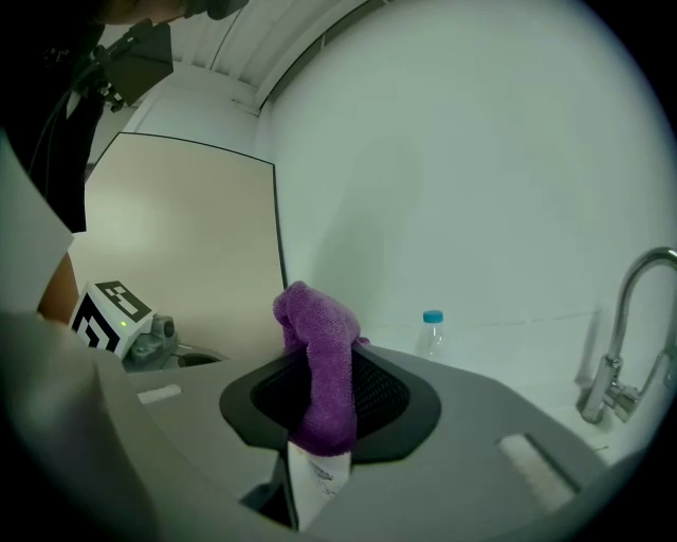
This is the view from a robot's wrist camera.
[request] At what distance from the camera does the surface at column 199, row 336 appear in cm? Digits only.
[reply] 40.5
[request] Which one is closer up, the cloth @ column 322, row 364 or the surface at column 216, row 259?
[reply] cloth @ column 322, row 364
[request] How far is it from the cloth @ column 322, row 364 over to the surface at column 242, row 326 in cm? Digits only.
[reply] 56.8
